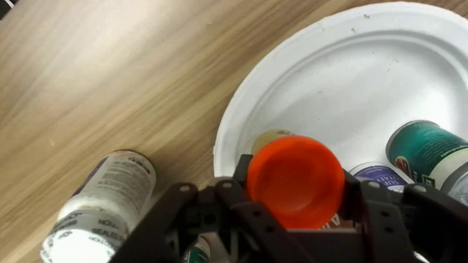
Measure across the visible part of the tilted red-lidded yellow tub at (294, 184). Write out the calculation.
Actual size ≈ 5.1 cm
Edges: (247, 171), (344, 191)
Apparent size = √((344 - 247)² + (191 - 171)²) = 99 px
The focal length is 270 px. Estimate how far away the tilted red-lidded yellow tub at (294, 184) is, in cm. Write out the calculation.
Distance from the camera = focal length × actual size / apparent size = 270 × 5.1 / 99 = 13.9 cm
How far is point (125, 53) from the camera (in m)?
0.182
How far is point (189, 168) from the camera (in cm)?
22.0
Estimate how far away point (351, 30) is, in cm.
16.2
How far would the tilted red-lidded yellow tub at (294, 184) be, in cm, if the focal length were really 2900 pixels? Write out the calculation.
Distance from the camera = focal length × actual size / apparent size = 2900 × 5.1 / 99 = 149.4 cm
